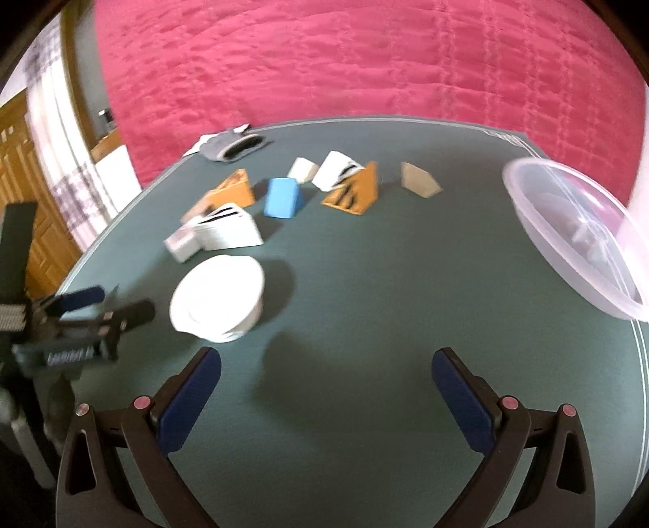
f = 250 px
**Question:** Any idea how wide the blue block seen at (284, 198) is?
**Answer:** 1.4 inches

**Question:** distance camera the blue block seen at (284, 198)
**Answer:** 8.7 inches

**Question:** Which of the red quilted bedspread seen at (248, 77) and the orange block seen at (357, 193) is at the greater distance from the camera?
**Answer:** the red quilted bedspread

